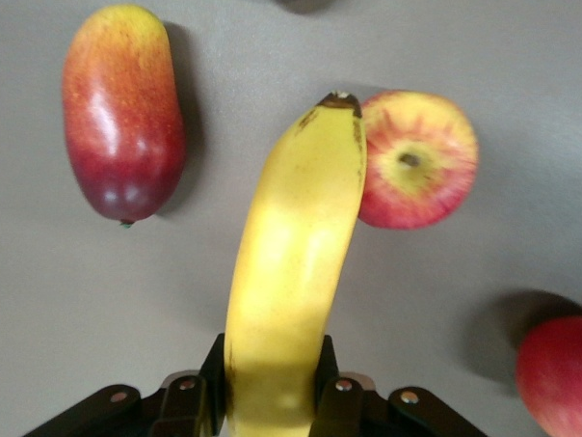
depth of the spot at pixel x=563, y=84
Reply in plain English.
=> It's about 0.213 m away.
Taking the spot at pixel x=187, y=385 as the closer one, how much farther is the spot at pixel x=547, y=347? Reply in plain English.
=> by 0.100 m
From where this photo was taken, how far away is the mango at x=123, y=112? Reply in plain English.
=> 0.198 m from the camera.
Estimate how far from the lens the spot at pixel x=304, y=194 is. Reply in plain English.
=> Roughly 0.114 m.
Would you say the spot at pixel x=223, y=25 or the spot at pixel x=321, y=132 is farther from the camera? Reply in plain English.
=> The spot at pixel x=223, y=25 is further away.
Report the depth value at the spot at pixel x=203, y=121. Reply in plain English.
=> It's roughly 0.247 m from the lens.
